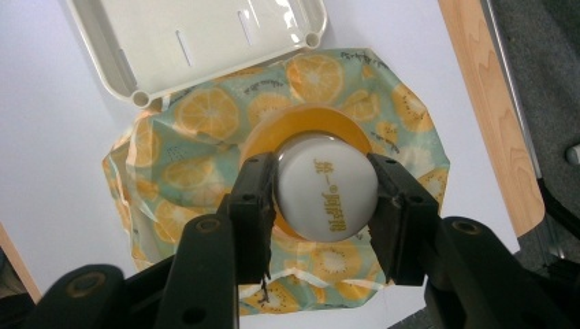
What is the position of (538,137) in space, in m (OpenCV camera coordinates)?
(0.923, -0.098, 1.094)

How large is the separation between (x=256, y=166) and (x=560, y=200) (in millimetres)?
1478

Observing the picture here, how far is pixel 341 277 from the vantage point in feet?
0.823

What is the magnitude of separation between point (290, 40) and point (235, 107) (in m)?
0.118

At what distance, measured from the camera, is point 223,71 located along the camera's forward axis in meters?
0.262

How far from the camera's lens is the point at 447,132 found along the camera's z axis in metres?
0.353

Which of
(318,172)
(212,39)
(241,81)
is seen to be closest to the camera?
(318,172)

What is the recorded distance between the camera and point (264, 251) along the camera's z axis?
0.078 meters

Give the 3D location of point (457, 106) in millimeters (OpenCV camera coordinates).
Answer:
(200, -69, 352)

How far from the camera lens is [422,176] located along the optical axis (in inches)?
9.91

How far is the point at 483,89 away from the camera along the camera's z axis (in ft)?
1.244

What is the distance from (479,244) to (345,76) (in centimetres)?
21.2

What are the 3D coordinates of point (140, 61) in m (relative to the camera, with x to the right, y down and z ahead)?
(-0.142, -0.098, 0.282)

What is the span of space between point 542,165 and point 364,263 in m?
1.234

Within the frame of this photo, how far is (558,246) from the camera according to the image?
3.758 feet

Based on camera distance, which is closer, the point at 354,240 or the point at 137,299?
the point at 137,299

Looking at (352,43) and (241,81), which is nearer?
(241,81)

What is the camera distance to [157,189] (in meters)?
0.277

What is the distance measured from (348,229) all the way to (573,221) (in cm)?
136.5

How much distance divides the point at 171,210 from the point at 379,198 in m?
0.210

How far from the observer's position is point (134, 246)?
0.269m

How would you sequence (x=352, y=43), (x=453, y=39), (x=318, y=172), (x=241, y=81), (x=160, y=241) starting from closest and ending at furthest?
(x=318, y=172), (x=241, y=81), (x=160, y=241), (x=352, y=43), (x=453, y=39)

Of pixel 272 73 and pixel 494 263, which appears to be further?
pixel 272 73
